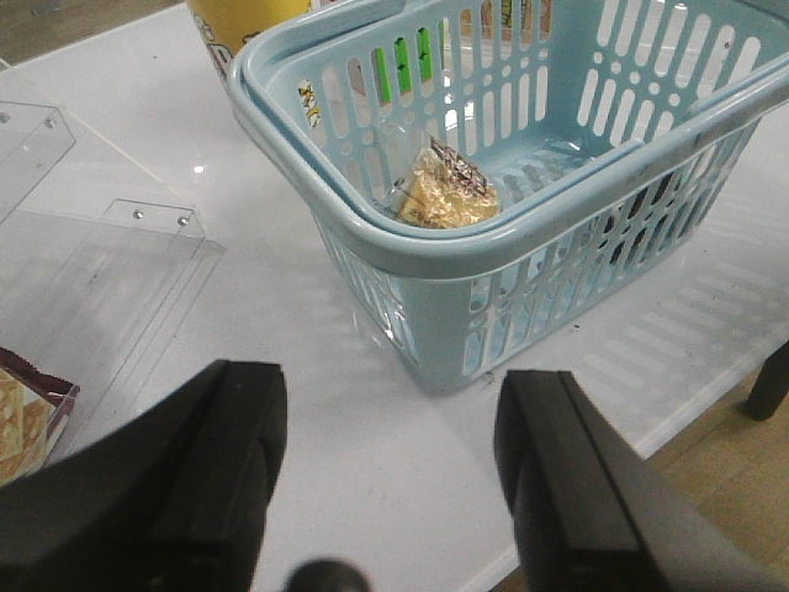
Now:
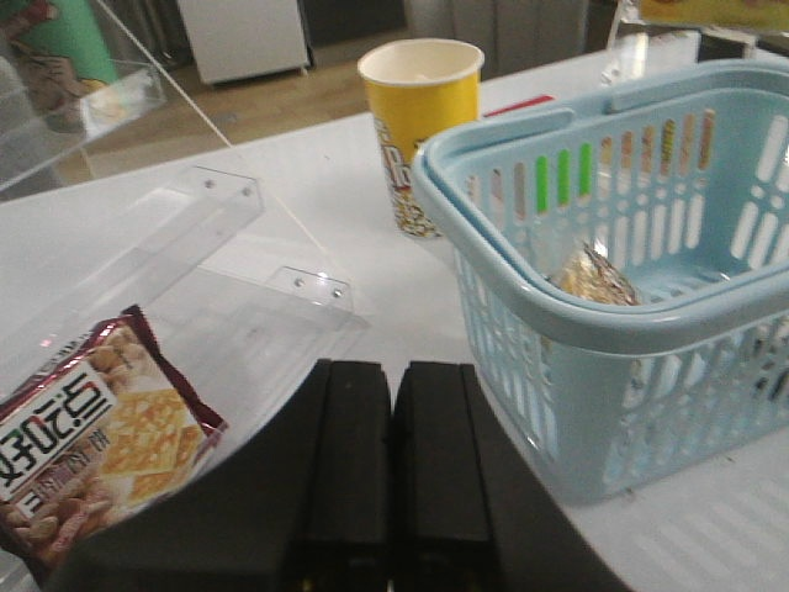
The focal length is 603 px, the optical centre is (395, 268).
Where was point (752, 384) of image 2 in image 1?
[591, 261]
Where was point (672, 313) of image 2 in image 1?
[506, 228]
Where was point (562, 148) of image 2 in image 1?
[398, 37]
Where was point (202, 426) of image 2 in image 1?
[48, 396]
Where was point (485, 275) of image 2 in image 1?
[316, 208]
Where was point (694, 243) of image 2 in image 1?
[542, 115]
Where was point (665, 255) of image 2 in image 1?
[515, 131]
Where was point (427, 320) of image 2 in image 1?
[286, 234]
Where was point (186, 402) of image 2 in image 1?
[22, 378]
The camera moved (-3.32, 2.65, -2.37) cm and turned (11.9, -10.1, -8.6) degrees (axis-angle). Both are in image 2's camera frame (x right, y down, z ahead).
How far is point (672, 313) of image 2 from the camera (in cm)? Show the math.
Same point in image 1: (506, 228)
Lens distortion: small
Corrected for the turn = (506, 228) rotated by (-11.9, 10.1, 8.6) degrees = (618, 382)
Disparity in y = 382 - 313 = 69 px
Pixels from centre = 382 - 268 = 114 px
Depth = (focal length * move down - pixels from centre * move ahead) / disparity = (603 * 2.65 - 114 * (-2.37)) / 69 = (1597.95 - (-270.18)) / 69 = 1868.13 / 69 = 27.1 cm
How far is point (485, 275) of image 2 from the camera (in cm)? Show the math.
Same point in image 1: (316, 208)
Lens distortion: small
Corrected for the turn = (316, 208) rotated by (-11.9, 10.1, 8.6) degrees = (423, 330)
Disparity in x = 423 - 485 = -62 px
Pixels from centre = 423 - 395 = 28 px
Depth = (focal length * move right - pixels from centre * move ahead) / disparity = (603 * (-3.32) - 28 * (-2.37)) / (-62) = (-2001.96 - (-66.36)) / (-62) = -1935.6 / (-62) = 31.2 cm
